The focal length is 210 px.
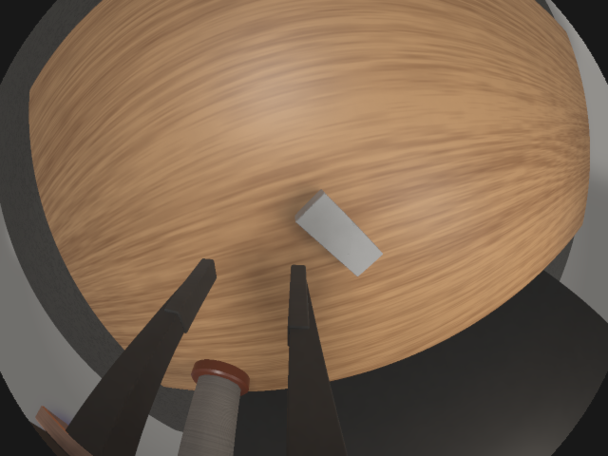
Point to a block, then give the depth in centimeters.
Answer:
[337, 233], 15.6 centimeters

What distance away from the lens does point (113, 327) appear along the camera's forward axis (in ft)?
0.696

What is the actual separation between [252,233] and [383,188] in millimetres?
115

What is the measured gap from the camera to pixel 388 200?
167 mm

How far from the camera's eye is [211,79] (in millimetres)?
123

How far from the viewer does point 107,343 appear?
134.3 cm

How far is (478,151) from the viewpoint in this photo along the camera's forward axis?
0.153 metres

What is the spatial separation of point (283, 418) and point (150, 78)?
0.703m

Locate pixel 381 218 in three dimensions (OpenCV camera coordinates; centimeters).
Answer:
(6.7, -0.9, 17.3)

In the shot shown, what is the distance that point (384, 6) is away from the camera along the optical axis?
10.1 cm

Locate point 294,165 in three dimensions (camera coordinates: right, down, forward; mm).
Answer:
(-7, -47, 153)

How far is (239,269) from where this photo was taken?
0.596 feet

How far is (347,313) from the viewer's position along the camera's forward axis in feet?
0.685

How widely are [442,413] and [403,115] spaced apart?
23.83 inches

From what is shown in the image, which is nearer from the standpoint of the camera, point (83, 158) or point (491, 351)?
point (83, 158)

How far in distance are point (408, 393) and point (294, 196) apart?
1.856 feet

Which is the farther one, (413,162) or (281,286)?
(281,286)

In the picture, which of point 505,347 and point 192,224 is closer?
point 192,224
